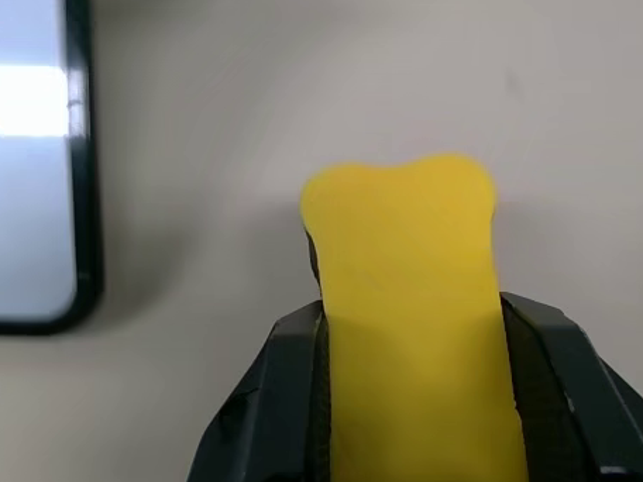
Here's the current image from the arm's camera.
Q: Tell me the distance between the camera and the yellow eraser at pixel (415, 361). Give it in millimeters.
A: 83
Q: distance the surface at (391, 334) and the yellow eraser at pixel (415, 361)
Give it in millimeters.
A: 5
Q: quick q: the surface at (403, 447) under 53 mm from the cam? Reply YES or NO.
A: NO
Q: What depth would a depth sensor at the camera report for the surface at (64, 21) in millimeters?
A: 100
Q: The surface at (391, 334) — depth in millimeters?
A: 85
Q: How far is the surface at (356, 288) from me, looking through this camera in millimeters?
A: 89
